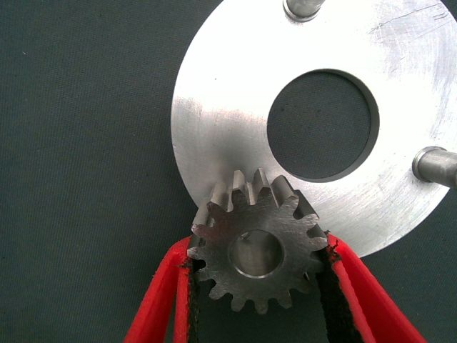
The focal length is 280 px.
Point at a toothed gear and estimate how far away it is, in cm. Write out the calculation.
Location: (276, 219)
Opposite edges: (197, 213), (315, 271)
Size in the image = √((315 − 197)² + (271 − 213)²) = 131 px
Actual size ≈ 3.9 cm
Depth = focal length × actual size / size in the image = 280 × 3.9 / 131 = 8.3 cm
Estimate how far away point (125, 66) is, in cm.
12.5
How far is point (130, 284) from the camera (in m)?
0.150
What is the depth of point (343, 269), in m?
0.075
